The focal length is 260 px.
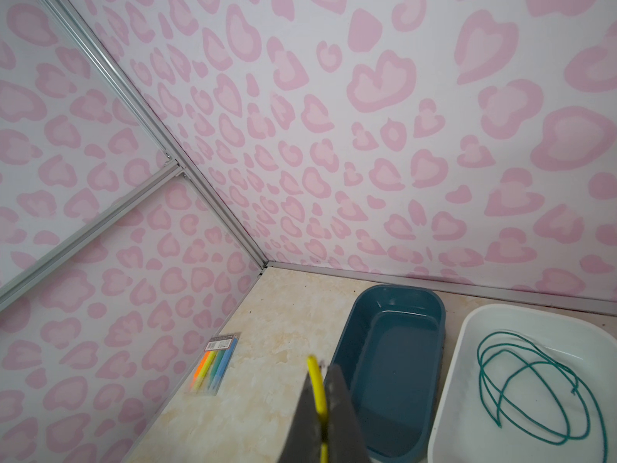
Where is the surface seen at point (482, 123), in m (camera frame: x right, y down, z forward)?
(0.219, -0.127, 0.314)

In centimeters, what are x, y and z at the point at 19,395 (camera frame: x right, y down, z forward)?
(-58.7, 31.3, 55.8)

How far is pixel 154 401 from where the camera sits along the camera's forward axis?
28.49 inches

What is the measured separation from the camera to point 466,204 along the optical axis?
0.391 meters

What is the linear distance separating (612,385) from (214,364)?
70.7 cm

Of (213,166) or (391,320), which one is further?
(213,166)

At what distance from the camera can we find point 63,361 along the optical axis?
603mm

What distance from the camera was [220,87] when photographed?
522 mm

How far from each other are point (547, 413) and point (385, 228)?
335 mm

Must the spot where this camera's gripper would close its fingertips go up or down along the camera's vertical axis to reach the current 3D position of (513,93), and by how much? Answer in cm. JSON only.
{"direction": "up", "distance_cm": 19.5}

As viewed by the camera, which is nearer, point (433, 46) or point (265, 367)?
point (433, 46)

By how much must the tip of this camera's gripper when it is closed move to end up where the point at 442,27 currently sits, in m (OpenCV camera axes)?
(0.144, -0.262, 0.186)

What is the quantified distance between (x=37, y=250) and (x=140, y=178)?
0.807 feet

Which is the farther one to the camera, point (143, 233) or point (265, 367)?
point (143, 233)

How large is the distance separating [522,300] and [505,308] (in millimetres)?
104

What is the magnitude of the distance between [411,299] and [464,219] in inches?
6.37

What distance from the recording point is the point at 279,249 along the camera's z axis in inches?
32.95

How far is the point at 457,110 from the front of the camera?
32.1 cm

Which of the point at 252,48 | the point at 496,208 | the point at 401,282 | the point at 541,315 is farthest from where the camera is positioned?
the point at 401,282

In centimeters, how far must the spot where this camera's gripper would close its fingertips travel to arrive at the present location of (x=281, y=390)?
49.9

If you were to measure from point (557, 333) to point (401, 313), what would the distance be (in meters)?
0.227

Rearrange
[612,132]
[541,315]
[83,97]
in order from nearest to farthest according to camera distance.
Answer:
[612,132]
[541,315]
[83,97]

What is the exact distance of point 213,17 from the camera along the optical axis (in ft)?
1.416

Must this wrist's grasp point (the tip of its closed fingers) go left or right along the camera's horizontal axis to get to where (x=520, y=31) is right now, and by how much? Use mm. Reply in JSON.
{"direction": "right", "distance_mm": 207}

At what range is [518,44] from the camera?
25.3cm

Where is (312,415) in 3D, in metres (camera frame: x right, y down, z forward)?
(0.001, 0.046, 0.069)

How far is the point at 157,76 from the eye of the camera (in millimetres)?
600
